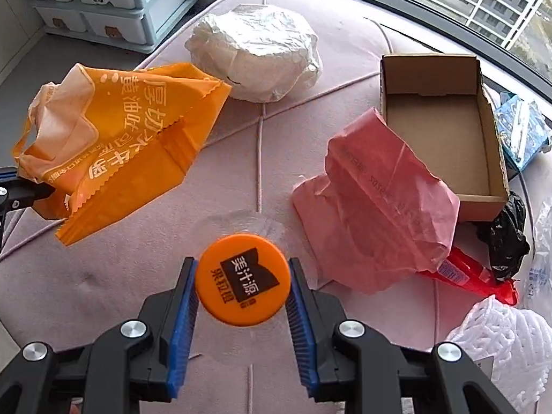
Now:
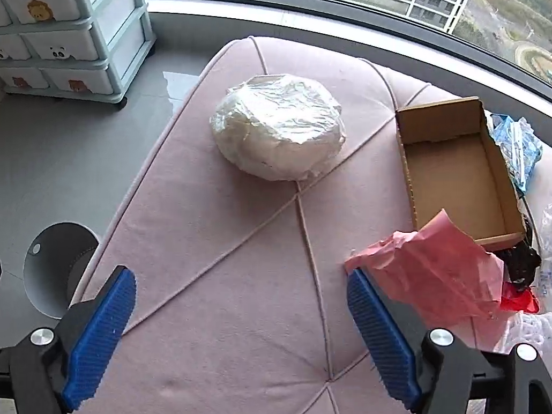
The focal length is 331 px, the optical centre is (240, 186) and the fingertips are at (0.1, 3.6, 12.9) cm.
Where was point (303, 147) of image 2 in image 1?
[261, 60]
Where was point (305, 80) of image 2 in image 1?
[287, 11]
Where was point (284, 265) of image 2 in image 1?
[229, 183]
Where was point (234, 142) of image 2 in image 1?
[199, 51]
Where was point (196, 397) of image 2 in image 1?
[109, 297]
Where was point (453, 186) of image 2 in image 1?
[437, 143]
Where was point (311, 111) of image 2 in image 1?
[281, 33]
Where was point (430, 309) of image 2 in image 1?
[371, 253]
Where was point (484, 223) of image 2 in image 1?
[463, 187]
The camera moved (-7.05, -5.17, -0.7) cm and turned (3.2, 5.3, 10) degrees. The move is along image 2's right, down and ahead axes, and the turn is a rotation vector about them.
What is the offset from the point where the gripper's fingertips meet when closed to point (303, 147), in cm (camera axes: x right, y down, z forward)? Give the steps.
Match in image 1: (261, 60)
Lens distortion: small
With the camera's turn undone = (261, 60) rotated by (-3.2, -5.3, -10) degrees = (210, 81)
Disparity in x = 210 − 303 = -93 px
Pixels from centre = 210 − 240 = -30 px
Depth = (focal length × move right − pixels from centre × move ahead) ÷ disparity = (331 × (-7.05) − (-30) × (-0.7)) ÷ (-93) = (-2333.55 − 21) ÷ (-93) = -2354.55 ÷ (-93) = 25.3 cm
Right of the camera = (x − centre x) × depth ÷ focal length = (303 − 240) × 25.3 ÷ 331 = 4.8 cm
Down from the camera = (y − centre y) × depth ÷ focal length = (147 − 186) × 25.3 ÷ 331 = -3.0 cm
Offset = (right, down, depth) − fingertips = (4.8, -3.0, 25.3) − (0.1, 3.6, 12.9) = (4.7, -6.6, 12.4) cm
If I closed now, would that point be between the fingertips? no
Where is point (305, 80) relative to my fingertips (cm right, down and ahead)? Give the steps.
Match in image 1: (287, 11)
Lens distortion: significant, but it mostly cancels in the depth
With the camera's turn undone = (287, 11) rotated by (-3.2, -5.3, -10) degrees = (227, 32)
Disparity in x = 227 − 305 = -78 px
Pixels from centre = 227 − 240 = -13 px
Depth = (focal length × move right − pixels from centre × move ahead) ÷ disparity = (331 × (-7.05) − (-13) × (-0.7)) ÷ (-78) = (-2333.55 − 9.1) ÷ (-78) = -2342.65 ÷ (-78) = 30.0 cm
Right of the camera ≈ 6.2 cm
Down from the camera ≈ -10.1 cm
Offset = (right, down, depth) − fingertips = (6.2, -10.1, 30.0) − (0.1, 3.6, 12.9) = (6.1, -13.7, 17.1) cm
If I closed now, would that point be between the fingertips? no
